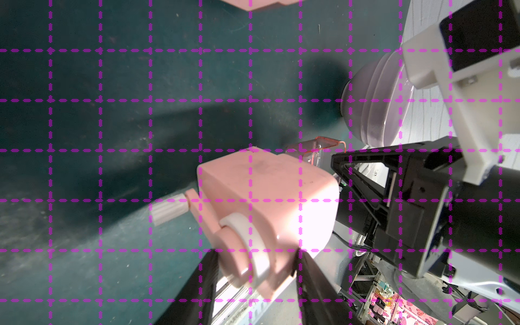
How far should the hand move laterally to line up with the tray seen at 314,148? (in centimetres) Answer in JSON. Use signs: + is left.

{"left_cm": -5.9}

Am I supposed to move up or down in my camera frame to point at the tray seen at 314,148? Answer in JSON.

{"estimate": "up"}

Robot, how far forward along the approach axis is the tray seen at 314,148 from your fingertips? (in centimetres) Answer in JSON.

{"estimate_cm": 10.7}

